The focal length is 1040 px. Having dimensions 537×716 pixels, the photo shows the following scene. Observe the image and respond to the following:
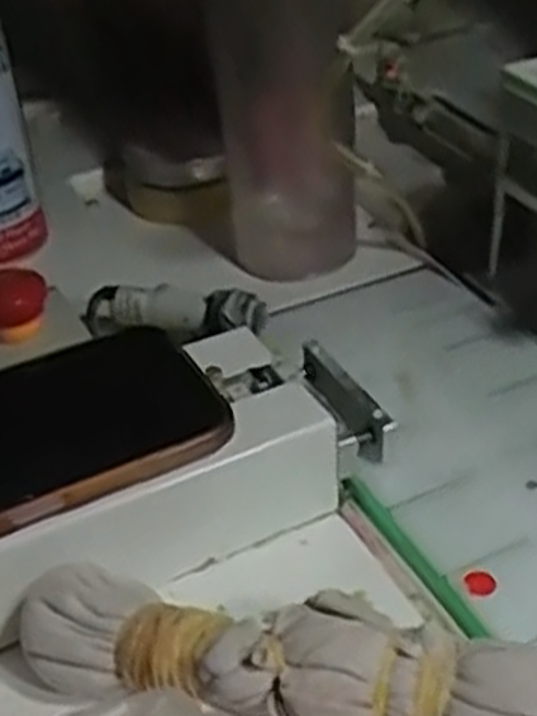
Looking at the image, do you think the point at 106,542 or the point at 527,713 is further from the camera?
the point at 106,542

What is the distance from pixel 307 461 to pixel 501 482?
78mm

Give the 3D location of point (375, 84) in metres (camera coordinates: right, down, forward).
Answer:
(0.067, -0.169, 0.660)

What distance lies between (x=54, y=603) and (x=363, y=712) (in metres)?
0.102

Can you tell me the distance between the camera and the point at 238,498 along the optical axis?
1.199ft

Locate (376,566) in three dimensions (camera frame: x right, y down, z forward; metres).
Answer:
(0.039, 0.076, 0.373)

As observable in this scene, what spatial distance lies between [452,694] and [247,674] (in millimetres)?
58

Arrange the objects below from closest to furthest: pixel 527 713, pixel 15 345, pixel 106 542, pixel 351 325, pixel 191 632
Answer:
pixel 527 713, pixel 191 632, pixel 106 542, pixel 15 345, pixel 351 325

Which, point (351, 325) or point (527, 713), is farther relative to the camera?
point (351, 325)

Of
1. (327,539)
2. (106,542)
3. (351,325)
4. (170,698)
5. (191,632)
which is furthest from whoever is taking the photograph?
(351,325)

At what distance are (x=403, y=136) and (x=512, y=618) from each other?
0.392m

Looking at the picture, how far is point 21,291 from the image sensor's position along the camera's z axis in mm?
435

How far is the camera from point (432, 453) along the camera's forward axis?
0.401m

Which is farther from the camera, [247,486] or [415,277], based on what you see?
[415,277]

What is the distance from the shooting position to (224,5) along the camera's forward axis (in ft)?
1.604

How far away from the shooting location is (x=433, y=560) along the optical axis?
1.179 feet

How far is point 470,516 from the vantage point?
0.373 meters

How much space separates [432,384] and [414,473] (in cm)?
6.1

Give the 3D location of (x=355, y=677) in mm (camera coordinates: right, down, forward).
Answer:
(24, 89, 285)

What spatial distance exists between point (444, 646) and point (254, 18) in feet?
0.985

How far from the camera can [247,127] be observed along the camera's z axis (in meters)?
0.520

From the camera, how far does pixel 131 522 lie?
0.349 metres

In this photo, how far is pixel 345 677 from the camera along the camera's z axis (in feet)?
0.936
